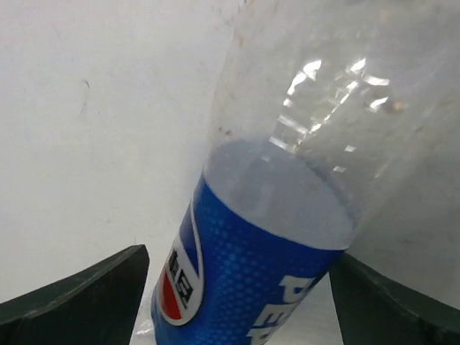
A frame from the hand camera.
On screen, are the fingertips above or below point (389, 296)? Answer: Above.
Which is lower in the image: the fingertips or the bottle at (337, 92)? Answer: The fingertips.
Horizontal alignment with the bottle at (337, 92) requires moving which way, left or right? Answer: Right.
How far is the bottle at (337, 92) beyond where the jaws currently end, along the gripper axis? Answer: 3.3 cm.
